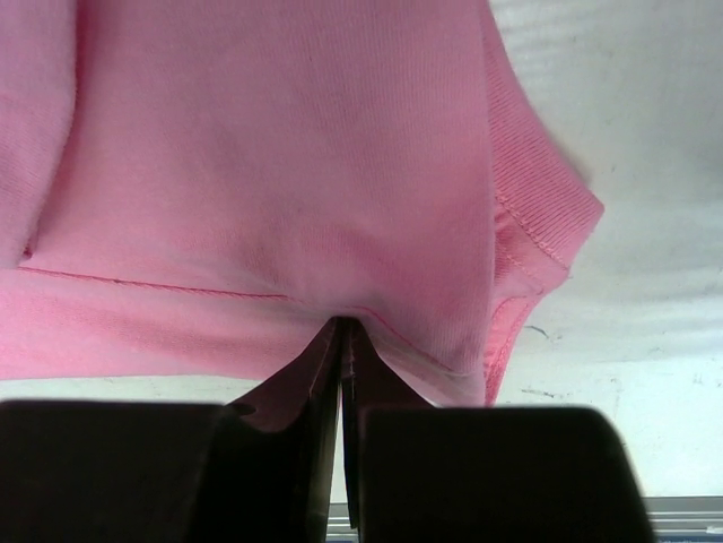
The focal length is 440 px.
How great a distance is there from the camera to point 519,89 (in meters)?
0.09

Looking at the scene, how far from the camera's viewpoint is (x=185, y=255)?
4.82 inches

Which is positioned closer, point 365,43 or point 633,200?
point 365,43

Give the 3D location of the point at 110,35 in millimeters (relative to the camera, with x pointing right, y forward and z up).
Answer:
(-48, 84, 46)

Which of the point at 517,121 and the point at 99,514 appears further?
the point at 517,121

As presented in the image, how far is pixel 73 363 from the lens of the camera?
160 millimetres

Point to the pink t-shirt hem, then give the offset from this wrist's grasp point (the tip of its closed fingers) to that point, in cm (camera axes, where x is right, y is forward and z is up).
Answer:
[170, 322], offset (-5.7, -0.4, 0.2)

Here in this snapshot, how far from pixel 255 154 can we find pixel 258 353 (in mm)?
78

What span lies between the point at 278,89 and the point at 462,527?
8.7 centimetres

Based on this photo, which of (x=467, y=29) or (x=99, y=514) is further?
(x=467, y=29)

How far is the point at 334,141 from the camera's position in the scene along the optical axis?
0.328 feet

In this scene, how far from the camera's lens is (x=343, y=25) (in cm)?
8.3

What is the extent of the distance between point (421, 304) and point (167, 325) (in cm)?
8.4

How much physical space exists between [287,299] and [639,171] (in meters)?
0.10

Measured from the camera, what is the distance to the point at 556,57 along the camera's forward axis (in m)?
0.08

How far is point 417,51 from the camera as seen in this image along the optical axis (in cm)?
8.6

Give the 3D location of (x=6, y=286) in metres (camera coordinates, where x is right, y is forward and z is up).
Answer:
(-0.109, 0.133, -0.003)

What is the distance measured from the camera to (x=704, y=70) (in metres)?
0.09
